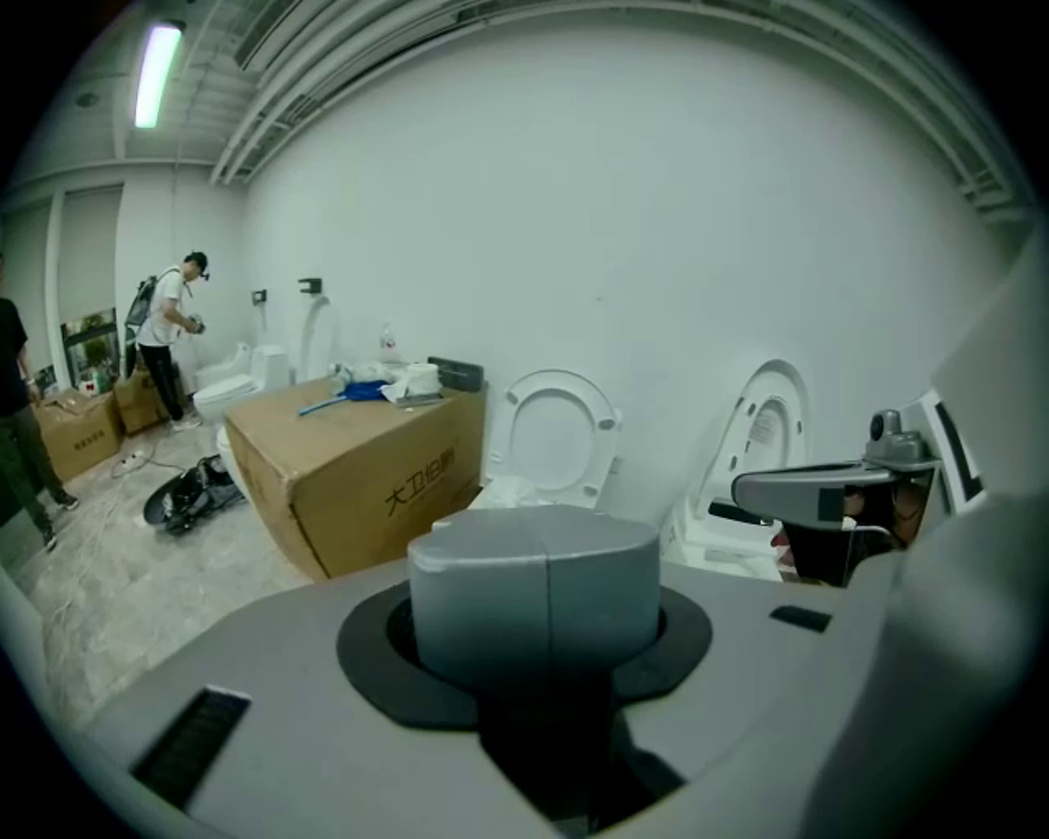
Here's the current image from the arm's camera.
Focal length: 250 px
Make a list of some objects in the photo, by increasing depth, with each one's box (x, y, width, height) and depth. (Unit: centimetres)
1. large brown cardboard box: [225, 380, 260, 200], 47.6 cm
2. white toilet: [470, 370, 151, 138], 70.3 cm
3. blue brush: [298, 380, 90, 36], 75.9 cm
4. clear plastic bottle: [379, 323, 19, 39], 106.4 cm

